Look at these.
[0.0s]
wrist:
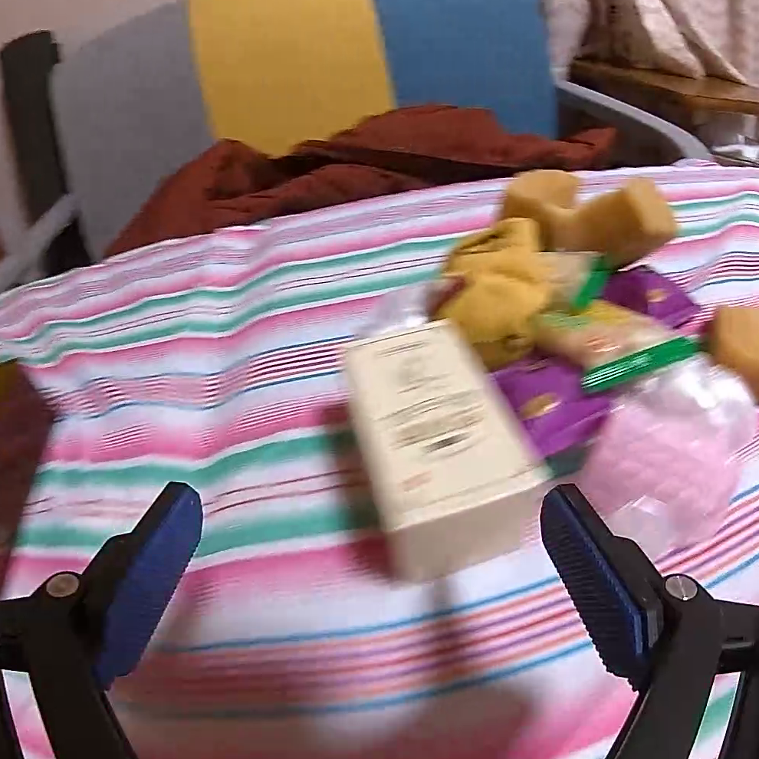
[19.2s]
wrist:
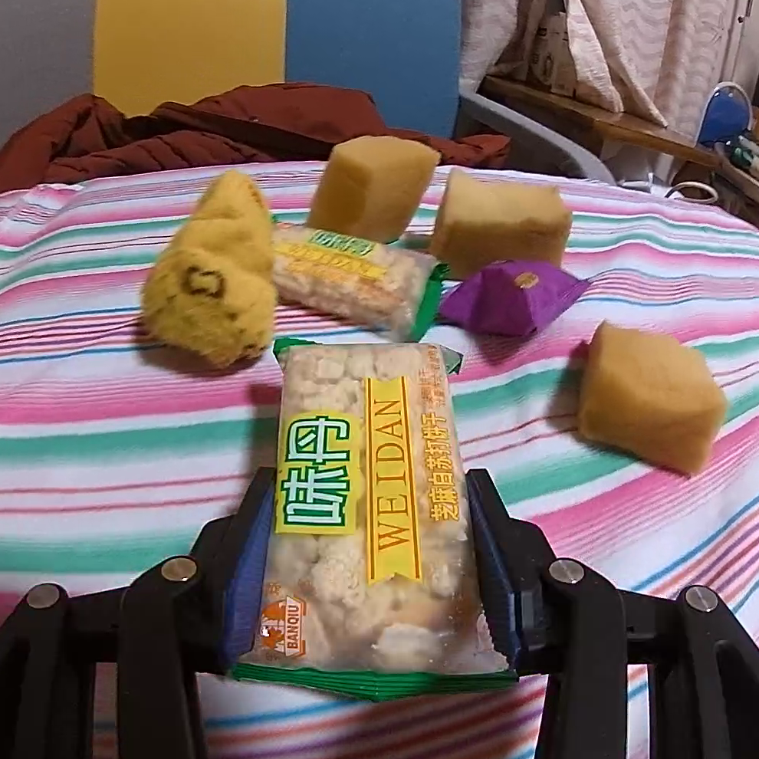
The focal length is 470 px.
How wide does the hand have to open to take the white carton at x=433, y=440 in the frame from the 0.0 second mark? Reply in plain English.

From the image, the width of the white carton at x=433, y=440 in the frame from the 0.0 second mark is estimated at 55 millimetres.

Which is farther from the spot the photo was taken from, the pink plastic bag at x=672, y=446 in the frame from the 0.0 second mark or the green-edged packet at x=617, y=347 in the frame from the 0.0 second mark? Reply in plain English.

Checking the pink plastic bag at x=672, y=446 in the frame from the 0.0 second mark against the green-edged packet at x=617, y=347 in the frame from the 0.0 second mark, the farther from the camera turns out to be the green-edged packet.

